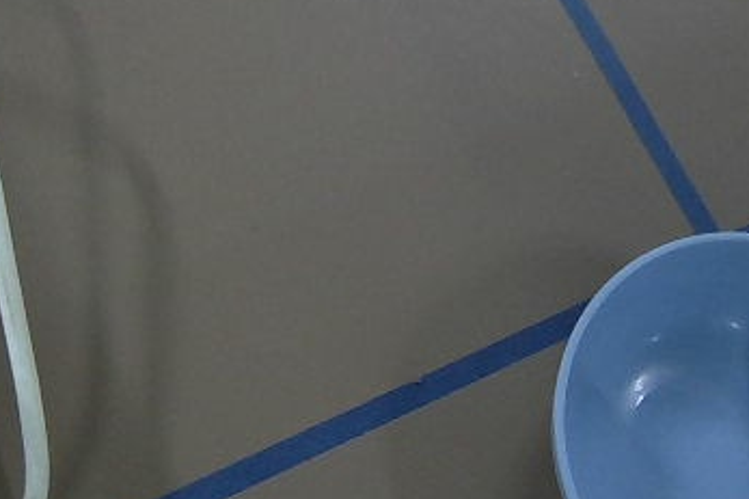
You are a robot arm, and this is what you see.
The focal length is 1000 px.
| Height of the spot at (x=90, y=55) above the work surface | 0 millimeters. |
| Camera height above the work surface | 319 millimeters. |
